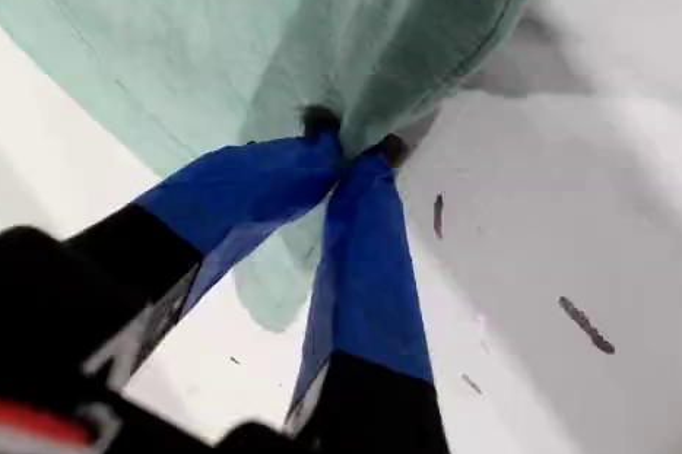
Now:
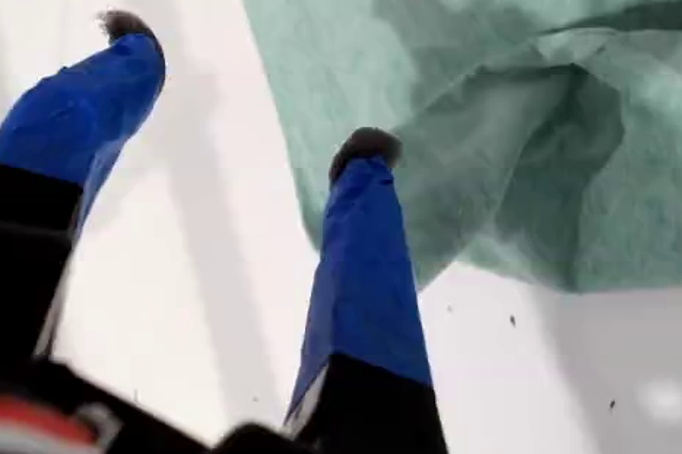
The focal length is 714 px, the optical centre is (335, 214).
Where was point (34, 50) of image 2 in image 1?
out of view
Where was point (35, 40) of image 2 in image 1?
out of view
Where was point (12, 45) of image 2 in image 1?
out of view
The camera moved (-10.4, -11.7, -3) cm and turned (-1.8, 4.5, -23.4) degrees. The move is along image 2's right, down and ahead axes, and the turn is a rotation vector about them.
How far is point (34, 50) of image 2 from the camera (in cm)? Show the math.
Match in image 1: out of view, so can't triangulate
Estimated depth ≈ 37.8 cm
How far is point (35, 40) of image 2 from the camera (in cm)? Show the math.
Match in image 1: out of view, so can't triangulate
Estimated depth ≈ 37.6 cm
